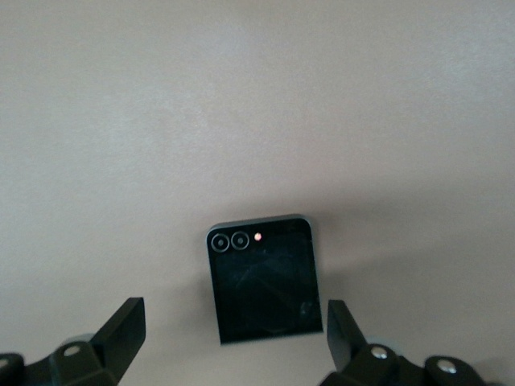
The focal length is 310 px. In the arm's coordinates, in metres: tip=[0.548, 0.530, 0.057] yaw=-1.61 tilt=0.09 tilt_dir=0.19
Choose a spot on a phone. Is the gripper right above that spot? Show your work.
Phone: at (261, 257)
Spot straight below the gripper: (244, 278)
Gap right in the picture ≈ 0.011 m
Gap up in the picture ≈ 0.014 m
Picture right, in the arm's axes = (cos(yaw), sin(yaw)) = (cos(-1.61), sin(-1.61)) = (-0.039, -0.999)
Picture up, in the arm's axes = (-sin(yaw), cos(yaw)) = (0.999, -0.039)
Move = gap right * picture right + gap up * picture up = 0.011 * (-0.039, -0.999) + 0.014 * (0.999, -0.039) = (0.014, -0.012) m
New position = tip + move = (0.548, 0.530) + (0.014, -0.012) = (0.562, 0.518) m
Length of the move = sqrt(0.014^2 + (-0.012)^2) = 0.018 m
Lined up (within 0.02 m)? 0.018 < 0.02, so yes
